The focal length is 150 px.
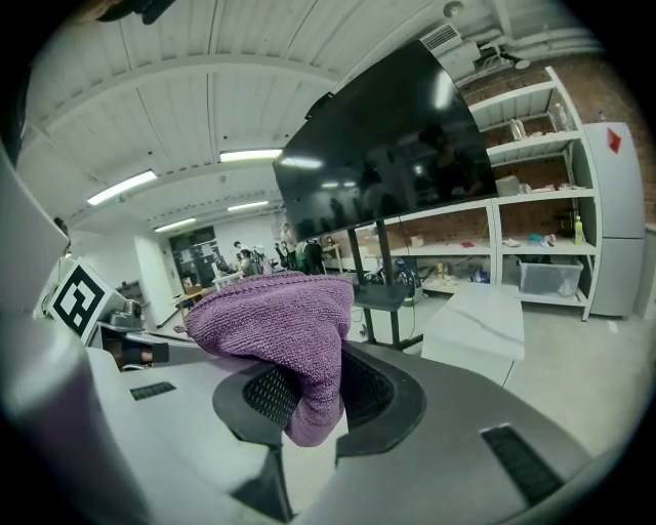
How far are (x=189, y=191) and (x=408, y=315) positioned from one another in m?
4.791

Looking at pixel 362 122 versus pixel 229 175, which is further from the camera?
pixel 229 175

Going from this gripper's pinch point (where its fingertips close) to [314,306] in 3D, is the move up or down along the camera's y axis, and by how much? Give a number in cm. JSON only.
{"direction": "up", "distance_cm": 2.9}

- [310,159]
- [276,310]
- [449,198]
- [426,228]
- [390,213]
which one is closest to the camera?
[276,310]

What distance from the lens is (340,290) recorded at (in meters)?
0.101

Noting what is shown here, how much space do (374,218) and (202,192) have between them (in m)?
4.304

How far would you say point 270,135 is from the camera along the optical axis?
7.030 ft

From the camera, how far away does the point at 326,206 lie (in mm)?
924

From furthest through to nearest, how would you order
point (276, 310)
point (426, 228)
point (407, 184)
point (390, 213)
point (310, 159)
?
point (426, 228) → point (310, 159) → point (390, 213) → point (407, 184) → point (276, 310)

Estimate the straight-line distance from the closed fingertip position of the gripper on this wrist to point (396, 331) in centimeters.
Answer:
109.1

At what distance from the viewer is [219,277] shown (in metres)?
2.731

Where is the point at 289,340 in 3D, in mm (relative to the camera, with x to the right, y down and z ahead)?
(-16, 36, 68)

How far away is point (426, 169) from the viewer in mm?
484

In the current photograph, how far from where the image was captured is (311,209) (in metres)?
1.030

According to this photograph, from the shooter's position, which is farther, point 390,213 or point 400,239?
point 400,239

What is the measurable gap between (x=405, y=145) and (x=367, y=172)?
213 millimetres

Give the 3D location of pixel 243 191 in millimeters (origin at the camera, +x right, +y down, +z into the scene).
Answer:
(-2319, -2102, 3950)

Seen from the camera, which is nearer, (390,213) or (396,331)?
(390,213)

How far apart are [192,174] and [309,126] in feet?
9.098

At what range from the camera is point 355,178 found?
72.4cm

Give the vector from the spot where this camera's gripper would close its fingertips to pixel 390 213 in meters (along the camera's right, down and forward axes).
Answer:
(0.309, -0.284, 0.555)

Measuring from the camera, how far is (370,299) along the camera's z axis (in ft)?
2.614

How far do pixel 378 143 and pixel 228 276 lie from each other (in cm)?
311.0

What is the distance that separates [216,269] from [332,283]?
10.993 feet

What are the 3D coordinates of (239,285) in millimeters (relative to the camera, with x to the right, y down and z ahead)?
(-54, 14, 92)

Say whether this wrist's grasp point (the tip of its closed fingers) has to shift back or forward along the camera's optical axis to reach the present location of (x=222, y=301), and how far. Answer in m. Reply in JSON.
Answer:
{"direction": "back", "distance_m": 0.027}

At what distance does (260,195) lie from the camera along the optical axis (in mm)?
4491
